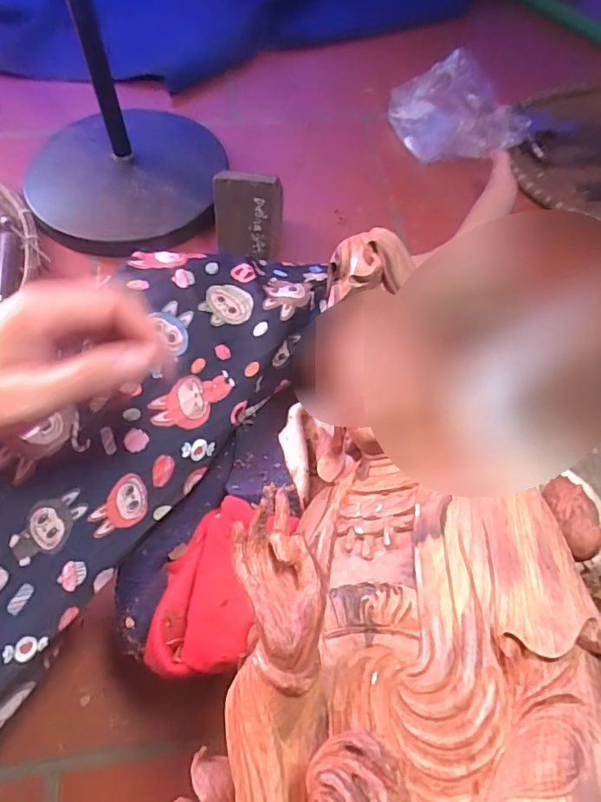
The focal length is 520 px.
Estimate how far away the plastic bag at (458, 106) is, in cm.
76.1
